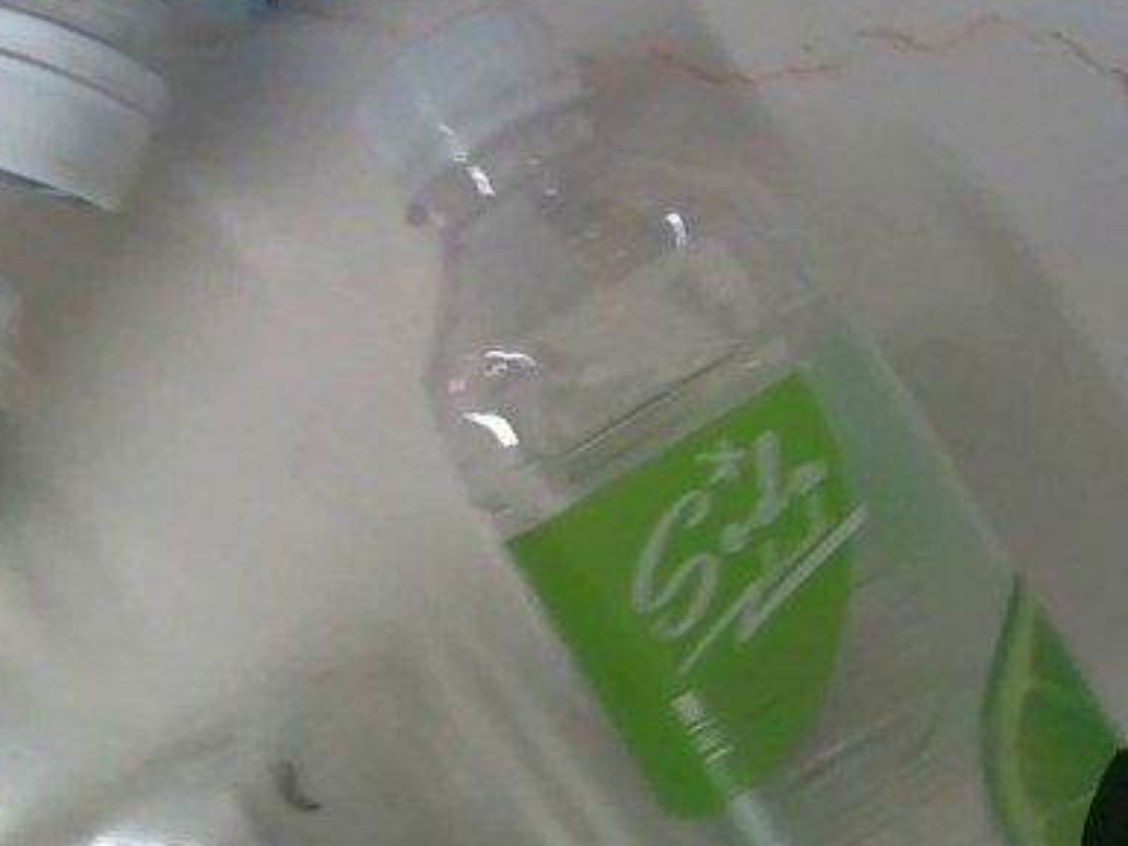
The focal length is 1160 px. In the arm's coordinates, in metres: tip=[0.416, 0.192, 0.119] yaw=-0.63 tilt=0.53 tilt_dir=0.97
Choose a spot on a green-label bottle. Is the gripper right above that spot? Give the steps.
Green-label bottle: pixel (739, 586)
Going straight down, the gripper lands at: (533, 616)
Offset right in the image ≈ 0.025 m
Offset up in the image ≈ 0.012 m
Image right, in the arm's axes = (cos(yaw), sin(yaw)) = (cos(-0.63), sin(-0.63)) = (0.808, -0.589)
Image up, in the arm's axes = (-sin(yaw), cos(yaw)) = (0.589, 0.808)
Move = offset right × image right + offset up × image up = 0.025 × (0.808, -0.589) + 0.012 × (0.589, 0.808) = (0.027, -0.005) m
Target = tip + move = (0.416, 0.192) + (0.027, -0.005) = (0.443, 0.187) m
Length of the move = √(0.027² + (-0.005)²) = 0.027 m
Lined up (within 0.02 m)? 0.027 ≥ 0.02, so no
